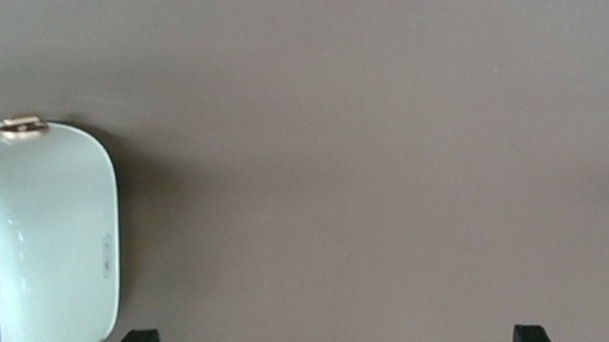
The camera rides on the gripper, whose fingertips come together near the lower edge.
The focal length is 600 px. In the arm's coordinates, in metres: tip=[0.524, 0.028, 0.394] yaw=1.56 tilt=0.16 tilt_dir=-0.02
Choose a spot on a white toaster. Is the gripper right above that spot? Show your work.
White toaster: at (19, 261)
Where the gripper would land: (366, 74)
Error right in the image ≈ -0.253 m
Error up in the image ≈ -0.104 m
Image right, in the arm's axes = (cos(yaw), sin(yaw)) = (cos(1.56), sin(1.56)) = (0.011, 1.000)
Image up, in the arm's axes = (-sin(yaw), cos(yaw)) = (-1.000, 0.011)
Move = error right * image right + error up * image up = -0.253 * (0.011, 1.000) + (-0.104) * (-1.000, 0.011) = (0.101, -0.254) m
Goal = tip + move = (0.524, 0.028) + (0.101, -0.254) = (0.625, -0.226) m
Distance to move = sqrt(0.101^2 + (-0.254)^2) = 0.273 m
Lined up (within 0.02 m)? 0.273 >= 0.02, so no
